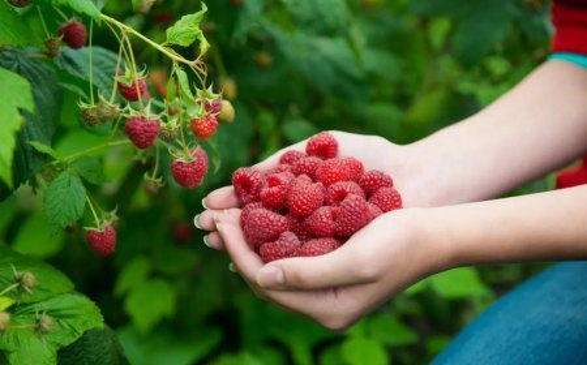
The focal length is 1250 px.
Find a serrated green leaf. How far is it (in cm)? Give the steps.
Position in the image: (64, 200)
Endpoints: (59, 227), (71, 172)
Apparent size = √((71 - 59)² + (227 - 172)²) = 56 px
Actual size ≈ 3.0 cm
Distance = focal length × actual size / apparent size = 1250 × 3.0 / 56 = 67.0 cm
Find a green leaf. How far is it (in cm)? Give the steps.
Position in the image: (63, 318)
Endpoints: (11, 321), (101, 316)
Apparent size = √((101 - 11)² + (321 - 316)²) = 90 px
Actual size ≈ 4.9 cm
Distance = focal length × actual size / apparent size = 1250 × 4.9 / 90 = 68.1 cm
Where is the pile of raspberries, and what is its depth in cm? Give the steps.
Position in the image: (311, 201)
Endpoints: (240, 217), (391, 181)
Apparent size = √((391 - 240)² + (217 - 181)²) = 155 px
Actual size ≈ 9.5 cm
Distance = focal length × actual size / apparent size = 1250 × 9.5 / 155 = 76.6 cm
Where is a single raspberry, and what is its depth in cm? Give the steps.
Position in the image: (264, 226)
Endpoints: (244, 232), (286, 219)
Apparent size = √((286 - 244)² + (232 - 219)²) = 44 px
Actual size ≈ 2.6 cm
Distance = focal length × actual size / apparent size = 1250 × 2.6 / 44 = 73.9 cm
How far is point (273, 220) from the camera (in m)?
0.74
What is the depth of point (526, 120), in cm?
84.6
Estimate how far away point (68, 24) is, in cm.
68.8
